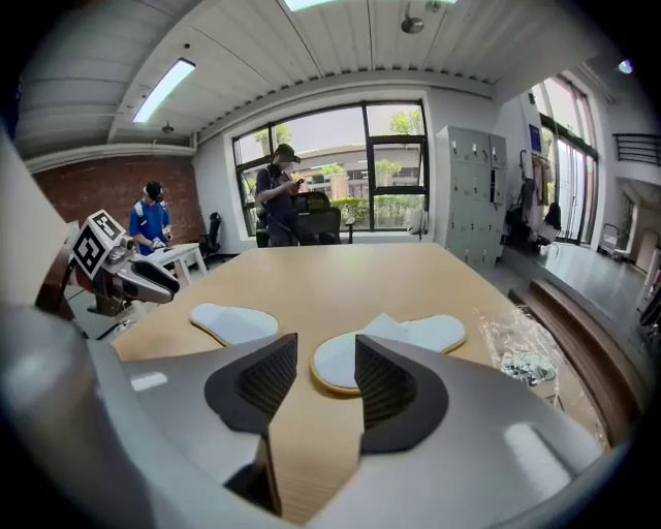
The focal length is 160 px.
The photo places the surface at (457, 273) at a depth of 0.392 metres.
The distance from the camera to the surface at (370, 207) is 2.403 metres.
Of the surface at (329, 236) and the surface at (226, 282), the one nearer the lens is the surface at (226, 282).
